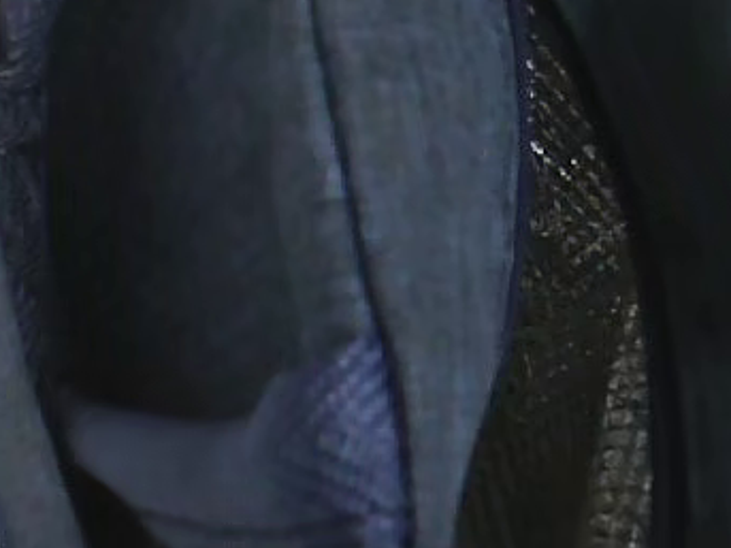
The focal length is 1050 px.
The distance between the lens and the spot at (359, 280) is 4.8 inches.
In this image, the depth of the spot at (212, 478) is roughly 5.3 inches.
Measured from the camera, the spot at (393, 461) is 4.7 inches away.
